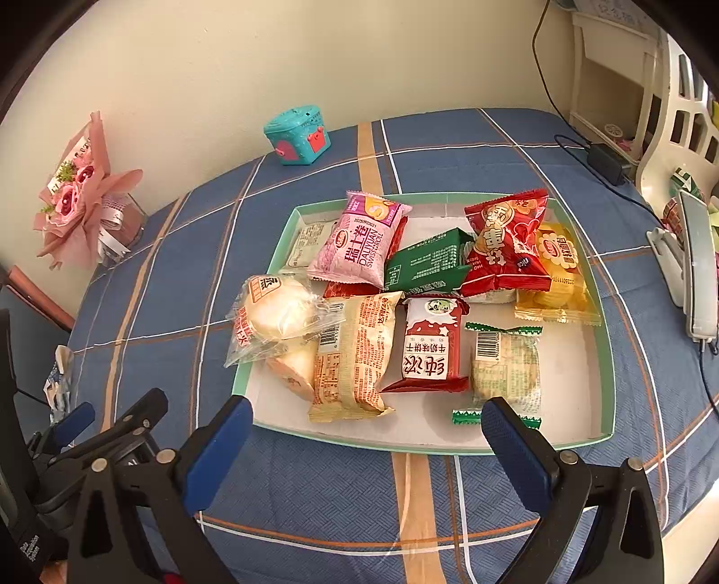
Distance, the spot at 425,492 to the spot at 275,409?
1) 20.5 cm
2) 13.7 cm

2

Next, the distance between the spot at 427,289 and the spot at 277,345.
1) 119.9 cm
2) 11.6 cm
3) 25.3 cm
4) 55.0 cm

2

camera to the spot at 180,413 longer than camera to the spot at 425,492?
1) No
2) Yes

2

